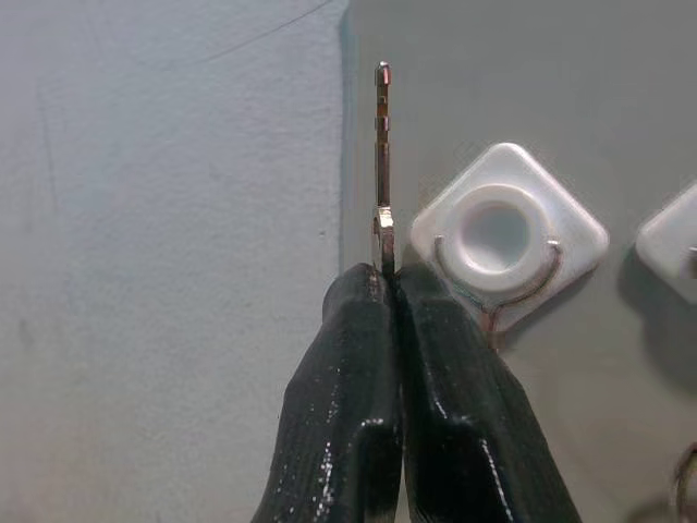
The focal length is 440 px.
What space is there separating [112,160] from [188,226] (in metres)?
0.07

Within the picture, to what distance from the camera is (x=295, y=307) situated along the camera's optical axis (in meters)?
0.17

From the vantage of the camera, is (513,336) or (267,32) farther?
(267,32)

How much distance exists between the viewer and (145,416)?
0.23 meters

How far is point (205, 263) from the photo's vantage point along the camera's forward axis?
7.75 inches

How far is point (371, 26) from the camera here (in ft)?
0.47

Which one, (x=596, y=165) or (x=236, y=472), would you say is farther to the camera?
(x=236, y=472)

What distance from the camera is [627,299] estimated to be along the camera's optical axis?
0.376ft

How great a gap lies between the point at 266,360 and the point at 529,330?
4.08 inches

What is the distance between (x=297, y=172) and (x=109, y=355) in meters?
0.16

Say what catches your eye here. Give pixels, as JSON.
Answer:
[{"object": "key", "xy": [383, 162]}]

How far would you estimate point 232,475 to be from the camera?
0.20 m

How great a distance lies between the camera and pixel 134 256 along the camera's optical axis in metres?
0.23

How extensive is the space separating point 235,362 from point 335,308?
0.13m

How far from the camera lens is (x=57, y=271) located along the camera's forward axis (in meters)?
0.26

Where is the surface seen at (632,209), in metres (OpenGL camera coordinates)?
(0.073, 0.012, -0.114)

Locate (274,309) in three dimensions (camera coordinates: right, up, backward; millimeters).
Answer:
(-29, -21, -177)

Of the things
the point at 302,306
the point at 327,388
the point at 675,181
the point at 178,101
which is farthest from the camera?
the point at 178,101
